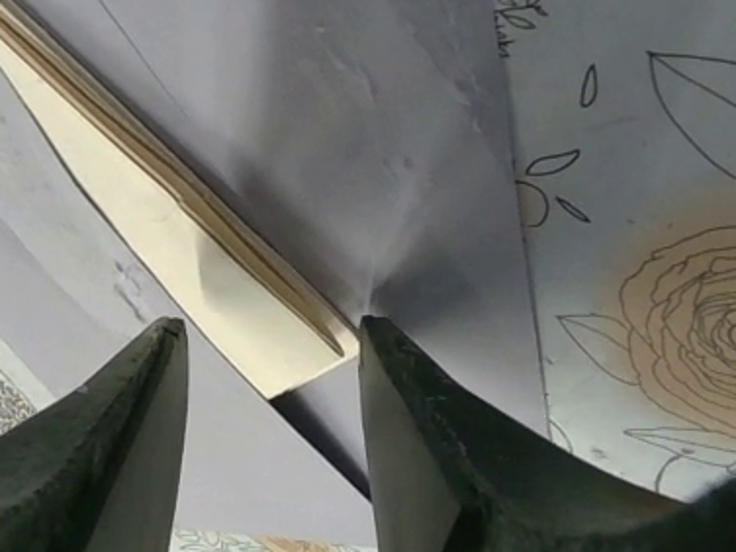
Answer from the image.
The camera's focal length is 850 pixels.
Identify whichever of point x=588, y=312 and point x=537, y=425 lies farther from the camera. Reply in plain English. Point x=537, y=425, I'd say.
how far away is point x=733, y=300 from the camera in this shot
Reply in plain English. Maybe 12.0 centimeters.
Is the camera more than 12 centimeters away from point x=204, y=239? Yes.
